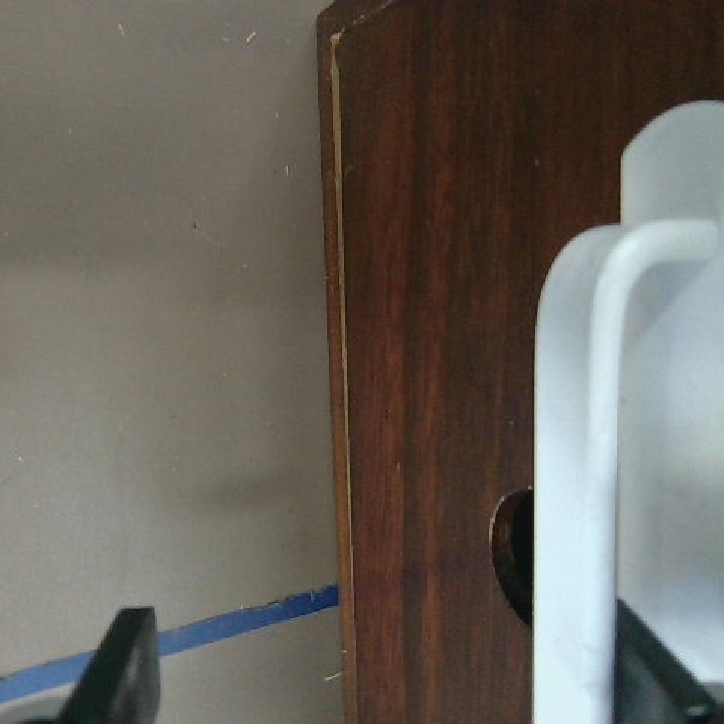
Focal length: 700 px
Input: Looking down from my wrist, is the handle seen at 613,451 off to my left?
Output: Nope
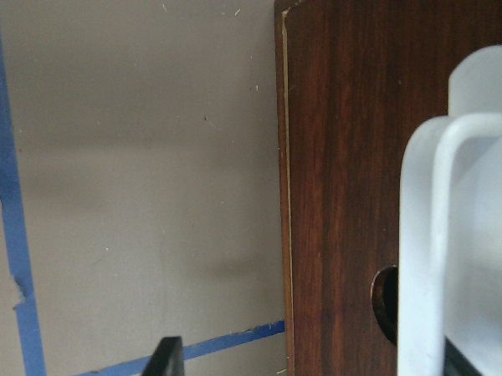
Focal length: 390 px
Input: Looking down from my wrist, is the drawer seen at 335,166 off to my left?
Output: Nope
